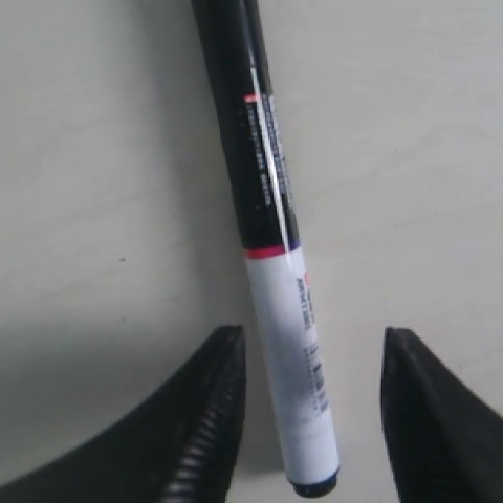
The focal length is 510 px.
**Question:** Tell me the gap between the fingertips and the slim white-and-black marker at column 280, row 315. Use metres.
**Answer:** 0.017 m.

